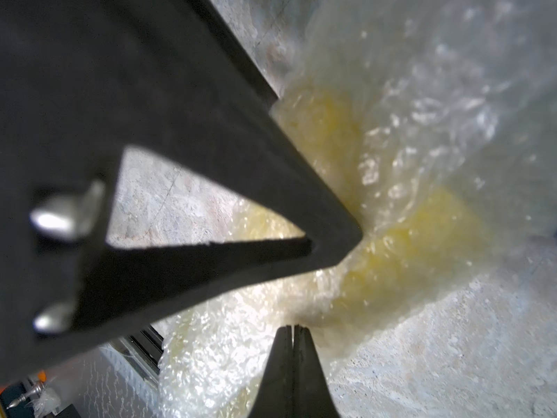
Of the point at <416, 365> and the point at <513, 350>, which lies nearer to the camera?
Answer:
the point at <513, 350>
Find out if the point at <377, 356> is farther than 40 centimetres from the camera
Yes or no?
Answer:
no
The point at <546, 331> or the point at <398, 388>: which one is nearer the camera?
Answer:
the point at <546, 331>
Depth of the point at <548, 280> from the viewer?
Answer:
10.7 centimetres
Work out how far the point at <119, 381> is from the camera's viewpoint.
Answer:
36.5 centimetres
